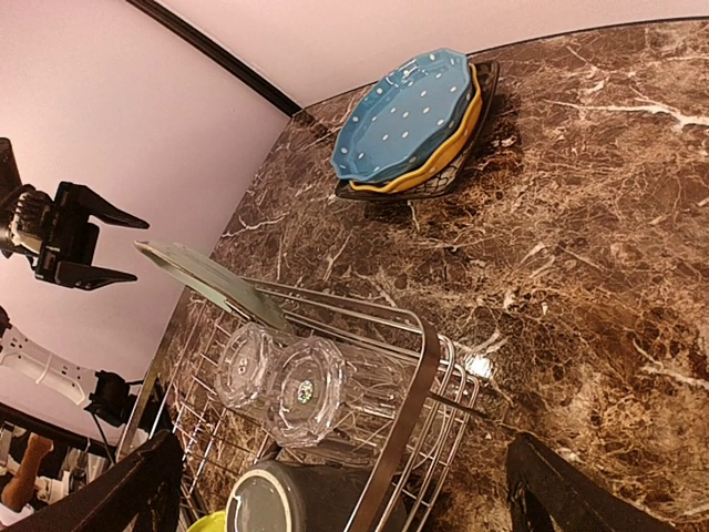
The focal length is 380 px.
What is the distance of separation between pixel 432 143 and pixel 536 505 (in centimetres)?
30.6

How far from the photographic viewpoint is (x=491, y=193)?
0.320 meters

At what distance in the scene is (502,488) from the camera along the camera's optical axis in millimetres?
199

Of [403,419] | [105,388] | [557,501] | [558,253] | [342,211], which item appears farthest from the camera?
[105,388]

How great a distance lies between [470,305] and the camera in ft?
0.941

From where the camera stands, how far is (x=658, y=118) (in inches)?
8.46

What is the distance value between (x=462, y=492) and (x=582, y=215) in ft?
0.706

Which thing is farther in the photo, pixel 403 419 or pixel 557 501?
pixel 403 419

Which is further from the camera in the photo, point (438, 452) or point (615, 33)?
point (615, 33)

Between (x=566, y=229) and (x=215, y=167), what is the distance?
79.6 cm

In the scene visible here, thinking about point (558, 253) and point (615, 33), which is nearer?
point (558, 253)

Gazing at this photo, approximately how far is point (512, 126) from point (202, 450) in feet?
1.856

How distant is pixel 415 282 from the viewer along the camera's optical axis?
342 mm

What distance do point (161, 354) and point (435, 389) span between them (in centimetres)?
73.5

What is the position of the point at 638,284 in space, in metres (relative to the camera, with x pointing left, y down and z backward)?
(-0.188, 0.011, -0.192)

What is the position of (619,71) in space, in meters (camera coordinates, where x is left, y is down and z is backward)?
(-0.258, -0.182, -0.257)

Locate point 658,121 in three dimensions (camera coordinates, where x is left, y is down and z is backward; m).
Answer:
(-0.250, -0.116, -0.214)

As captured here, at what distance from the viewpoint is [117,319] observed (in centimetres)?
77.2

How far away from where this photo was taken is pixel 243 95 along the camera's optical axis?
2.826 feet

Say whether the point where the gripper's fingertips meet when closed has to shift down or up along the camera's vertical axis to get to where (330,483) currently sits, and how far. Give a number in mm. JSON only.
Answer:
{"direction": "down", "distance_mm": 72}

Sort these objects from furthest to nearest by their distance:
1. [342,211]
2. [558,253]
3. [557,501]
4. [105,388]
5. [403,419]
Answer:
[105,388], [342,211], [558,253], [403,419], [557,501]

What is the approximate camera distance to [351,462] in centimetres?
20.3

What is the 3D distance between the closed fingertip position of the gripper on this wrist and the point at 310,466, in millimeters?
128

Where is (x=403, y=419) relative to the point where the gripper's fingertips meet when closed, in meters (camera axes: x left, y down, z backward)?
(-0.026, 0.015, -0.062)

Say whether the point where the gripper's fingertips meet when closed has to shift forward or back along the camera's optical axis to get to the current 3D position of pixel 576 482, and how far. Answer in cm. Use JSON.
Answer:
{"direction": "back", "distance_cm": 3.0}

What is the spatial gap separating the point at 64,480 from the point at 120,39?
1516 millimetres

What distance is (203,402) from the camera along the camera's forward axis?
537 millimetres
